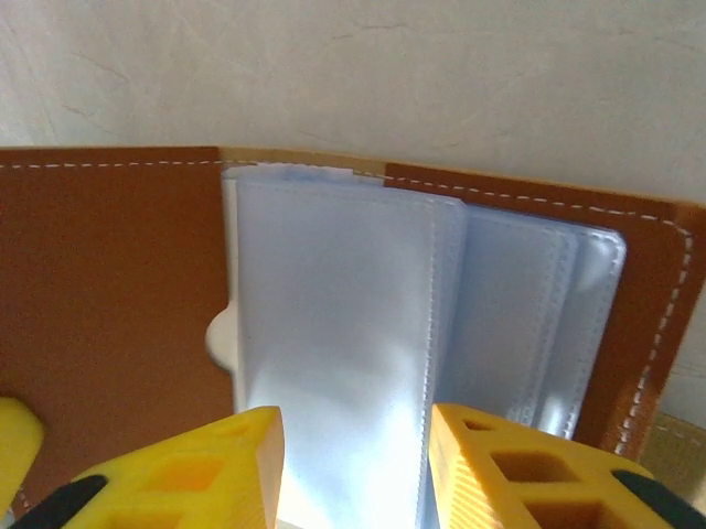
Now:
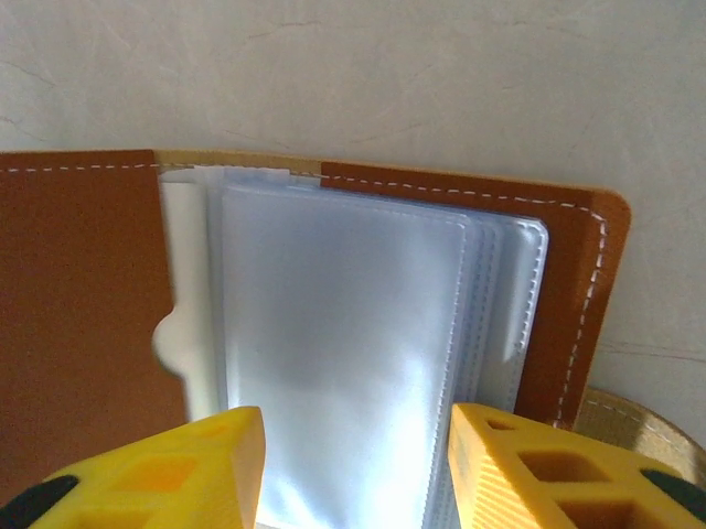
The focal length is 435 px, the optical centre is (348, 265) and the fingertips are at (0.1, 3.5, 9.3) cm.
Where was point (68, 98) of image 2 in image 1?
[141, 93]
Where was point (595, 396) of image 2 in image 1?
[665, 421]
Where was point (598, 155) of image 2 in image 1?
[699, 172]
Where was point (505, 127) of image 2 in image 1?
[599, 138]
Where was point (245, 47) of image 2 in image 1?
[326, 49]
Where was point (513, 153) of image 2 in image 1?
[605, 165]
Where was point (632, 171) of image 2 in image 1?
out of view
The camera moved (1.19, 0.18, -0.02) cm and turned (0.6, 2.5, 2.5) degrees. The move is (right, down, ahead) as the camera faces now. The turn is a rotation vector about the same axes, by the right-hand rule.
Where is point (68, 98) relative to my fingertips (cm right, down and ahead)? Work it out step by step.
Match in image 1: (141, 93)
Lens distortion: small
Without the rotation = (141, 93) rotated by (-0.6, -2.5, -2.5) degrees = (111, 104)
Shift in x = 111 - 68 = 43 px
Pixels from centre = 111 - 348 = -237 px
Depth = (focal length * move right - pixels from centre * move ahead) / shift = (435 * 1.19 - (-237) * (-0.02)) / 43 = (517.65 - 4.74) / 43 = 512.91 / 43 = 11.9 cm
Right of the camera = (x - centre x) * depth / focal length = (68 - 348) * 11.9 / 435 = -7.7 cm
Down from the camera = (y - centre y) * depth / focal length = (98 - 265) * 11.9 / 435 = -4.6 cm
From the fingertips = (right, down, depth) - fingertips = (-7.7, -4.6, 11.9) - (0.1, 3.5, 9.3) = (-7.8, -8.1, 2.6) cm
Between the fingers? no
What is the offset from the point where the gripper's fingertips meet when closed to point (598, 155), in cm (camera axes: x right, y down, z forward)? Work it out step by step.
Match in image 1: (699, 172)
Lens distortion: small
Without the rotation = (699, 172) rotated by (-0.6, -2.5, -2.5) degrees = (664, 165)
Shift in x = 664 - 598 = 66 px
Pixels from centre = 664 - 348 = 316 px
Depth = (focal length * move right - pixels from centre * move ahead) / shift = (435 * 1.19 - 316 * (-0.02)) / 66 = (517.65 - (-6.32)) / 66 = 523.97 / 66 = 7.9 cm
Right of the camera = (x - centre x) * depth / focal length = (598 - 348) * 7.9 / 435 = 4.5 cm
Down from the camera = (y - centre y) * depth / focal length = (155 - 265) * 7.9 / 435 = -2.0 cm
From the fingertips = (right, down, depth) - fingertips = (4.5, -2.0, 7.9) - (0.1, 3.5, 9.3) = (4.4, -5.5, -1.4) cm
Between the fingers? no
